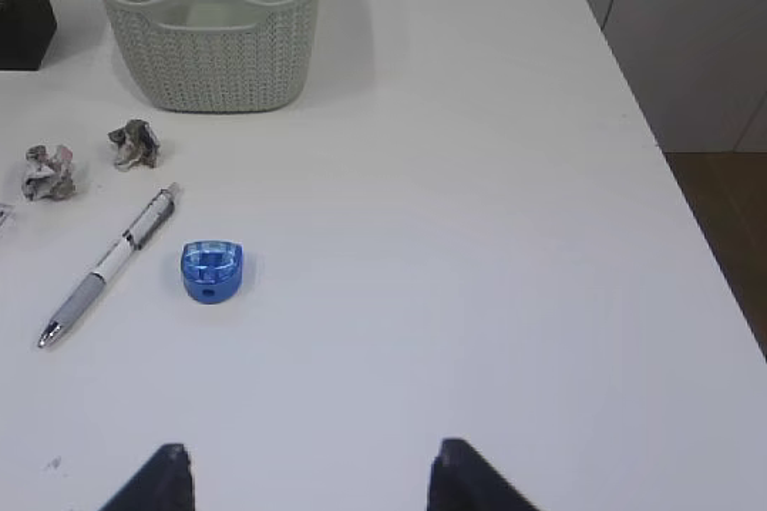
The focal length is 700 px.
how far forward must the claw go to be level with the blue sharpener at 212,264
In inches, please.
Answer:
11.9 in.
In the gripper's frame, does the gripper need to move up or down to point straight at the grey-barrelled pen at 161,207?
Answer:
Down.
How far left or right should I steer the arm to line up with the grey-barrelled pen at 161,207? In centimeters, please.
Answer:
Left by 9.0 cm.
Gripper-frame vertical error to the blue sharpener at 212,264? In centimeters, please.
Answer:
Down by 7.5 cm.
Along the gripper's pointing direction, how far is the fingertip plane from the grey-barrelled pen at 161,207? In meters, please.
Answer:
0.356 m.
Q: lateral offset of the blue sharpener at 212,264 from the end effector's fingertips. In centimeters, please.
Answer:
Left by 5.2 cm.
